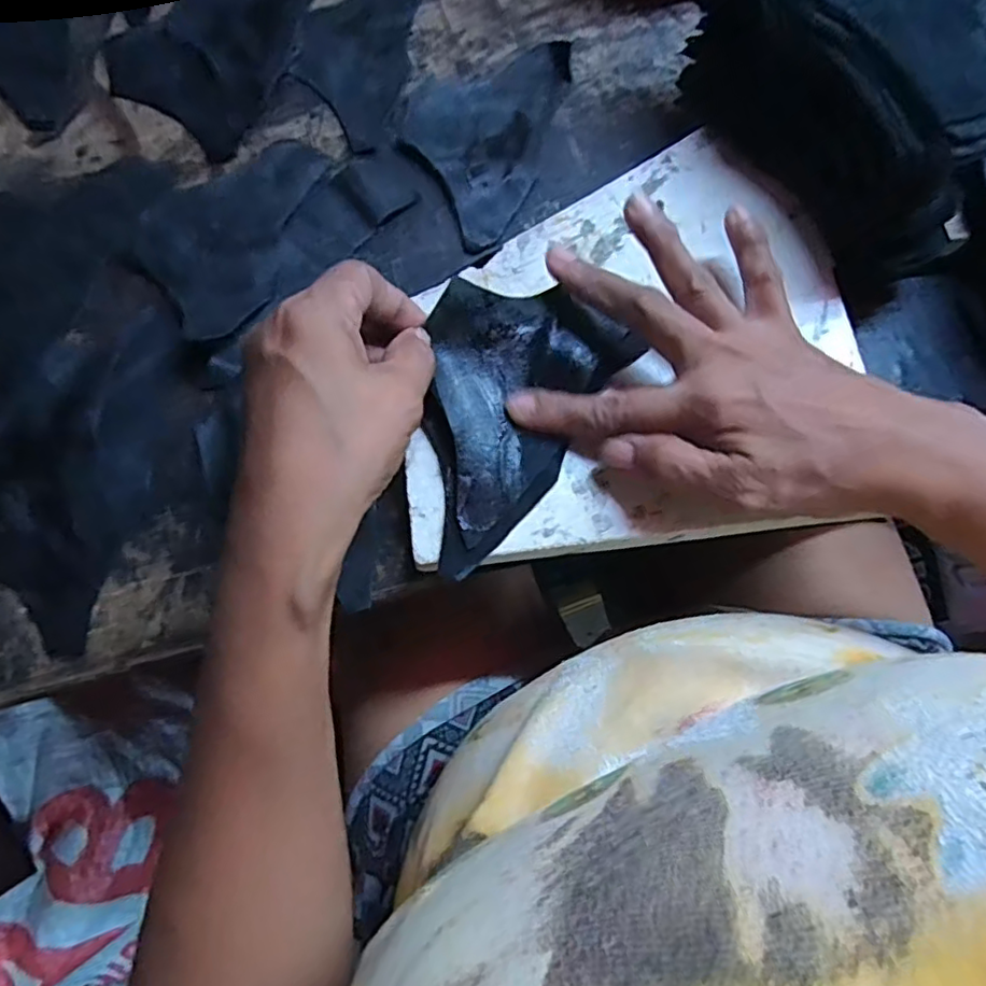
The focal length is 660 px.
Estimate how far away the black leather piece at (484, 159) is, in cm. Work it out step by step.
Opposite edges: (549, 42), (472, 254)
Real size ~ 12.7 cm
Size in pixels = sqrt((549 - 472)**2 + (254 - 42)**2) = 226 px
Depth = focal length * real size / size in pixels = 660 * 12.7 / 226 = 37.1 cm
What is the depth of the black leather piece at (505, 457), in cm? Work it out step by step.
Opposite edges: (615, 322), (440, 575)
Real size ~ 13.8 cm
Size in pixels = sqrt((615 - 440)**2 + (575 - 322)**2) = 308 px
Depth = focal length * real size / size in pixels = 660 * 13.8 / 308 = 29.6 cm
